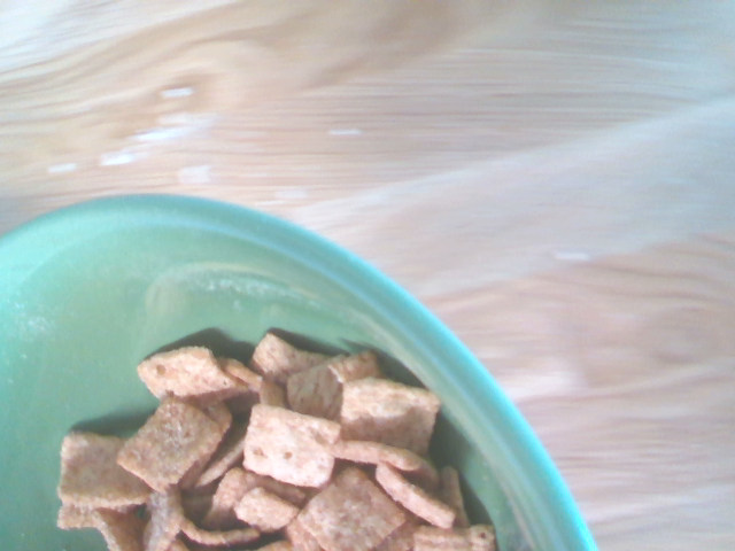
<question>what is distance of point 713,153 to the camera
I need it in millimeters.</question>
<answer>286</answer>
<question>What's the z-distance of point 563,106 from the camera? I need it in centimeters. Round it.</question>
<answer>30</answer>
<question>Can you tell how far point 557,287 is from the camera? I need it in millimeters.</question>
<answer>288</answer>
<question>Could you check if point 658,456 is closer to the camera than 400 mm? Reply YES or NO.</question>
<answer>YES</answer>
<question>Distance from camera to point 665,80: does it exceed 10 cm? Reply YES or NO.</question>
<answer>YES</answer>
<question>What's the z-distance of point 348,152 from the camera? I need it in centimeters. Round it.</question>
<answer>31</answer>
